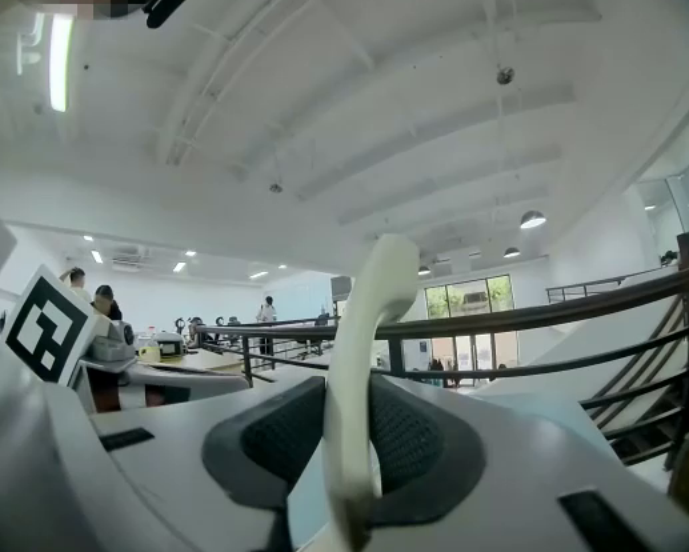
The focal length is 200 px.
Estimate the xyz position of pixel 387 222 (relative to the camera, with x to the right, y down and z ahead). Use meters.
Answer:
(1.146, -1.463, 5.266)

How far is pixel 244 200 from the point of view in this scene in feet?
11.569

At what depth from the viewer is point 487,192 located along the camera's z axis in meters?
3.881

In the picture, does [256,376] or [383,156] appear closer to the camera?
[256,376]

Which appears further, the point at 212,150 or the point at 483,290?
the point at 483,290

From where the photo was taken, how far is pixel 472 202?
167.83 inches

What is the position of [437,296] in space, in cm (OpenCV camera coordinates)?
(309.4, 68.8, 628.5)

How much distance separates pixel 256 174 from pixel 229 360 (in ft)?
10.559

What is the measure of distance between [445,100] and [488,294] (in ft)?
18.255

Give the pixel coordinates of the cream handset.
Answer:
(372, 298)

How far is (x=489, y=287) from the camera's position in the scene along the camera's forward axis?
5.570 metres

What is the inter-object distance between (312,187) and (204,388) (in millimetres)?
4470

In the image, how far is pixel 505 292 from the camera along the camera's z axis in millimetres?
5283

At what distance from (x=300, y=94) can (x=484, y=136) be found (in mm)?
3002

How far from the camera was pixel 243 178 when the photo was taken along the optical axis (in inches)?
130.98

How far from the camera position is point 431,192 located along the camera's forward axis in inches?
158.79

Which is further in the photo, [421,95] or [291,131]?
[291,131]

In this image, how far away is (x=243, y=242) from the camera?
3.602m
